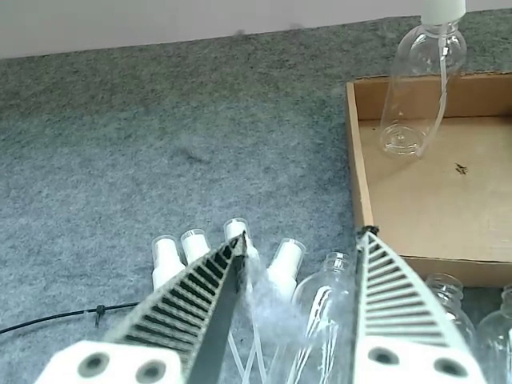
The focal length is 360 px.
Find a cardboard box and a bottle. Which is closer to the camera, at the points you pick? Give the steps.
Cardboard box: pixel (443, 218), depth ≈ 24.8 cm
Bottle: pixel (433, 48), depth ≈ 21.7 cm
Compare the depths: 21.7 < 24.8
Closer to the camera: bottle
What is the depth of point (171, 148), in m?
0.318
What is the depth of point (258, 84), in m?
0.358
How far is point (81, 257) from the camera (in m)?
0.262
